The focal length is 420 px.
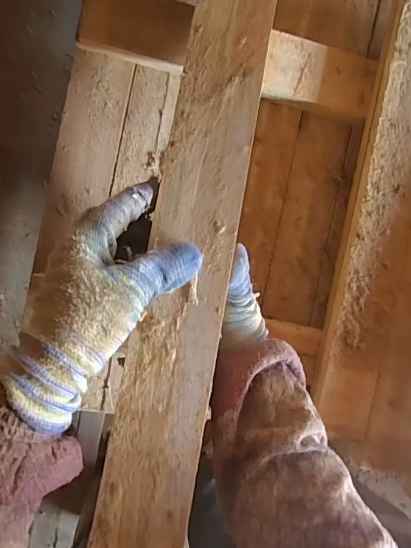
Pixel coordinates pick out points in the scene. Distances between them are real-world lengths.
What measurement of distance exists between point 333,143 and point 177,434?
370 millimetres

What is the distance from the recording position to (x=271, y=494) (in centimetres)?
30.4

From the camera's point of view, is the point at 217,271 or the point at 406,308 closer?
the point at 217,271

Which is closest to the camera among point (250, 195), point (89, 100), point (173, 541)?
point (173, 541)

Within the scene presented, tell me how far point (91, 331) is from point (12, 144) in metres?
0.864

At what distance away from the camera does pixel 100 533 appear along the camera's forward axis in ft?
0.917

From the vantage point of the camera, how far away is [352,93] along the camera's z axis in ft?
1.505

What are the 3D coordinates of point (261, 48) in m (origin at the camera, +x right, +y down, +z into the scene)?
(0.044, -0.176, 0.318)

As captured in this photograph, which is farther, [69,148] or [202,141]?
[69,148]

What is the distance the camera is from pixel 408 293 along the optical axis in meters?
0.461

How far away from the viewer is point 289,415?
0.339 meters

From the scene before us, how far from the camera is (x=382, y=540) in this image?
0.948 ft

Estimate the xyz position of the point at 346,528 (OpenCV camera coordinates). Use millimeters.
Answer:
(92, 168, 289)

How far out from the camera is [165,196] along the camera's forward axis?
299 millimetres

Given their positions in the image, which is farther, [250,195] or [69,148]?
[250,195]

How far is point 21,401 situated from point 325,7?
20.21 inches

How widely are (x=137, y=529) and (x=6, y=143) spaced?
90.3 cm

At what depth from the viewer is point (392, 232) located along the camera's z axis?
450 mm

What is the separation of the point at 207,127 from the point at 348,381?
1.019ft

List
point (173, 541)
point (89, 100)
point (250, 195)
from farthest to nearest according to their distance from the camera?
1. point (250, 195)
2. point (89, 100)
3. point (173, 541)

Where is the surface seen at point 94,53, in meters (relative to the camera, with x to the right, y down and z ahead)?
(-0.117, -0.232, 0.424)

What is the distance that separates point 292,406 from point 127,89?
0.353 m

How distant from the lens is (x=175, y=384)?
0.951ft
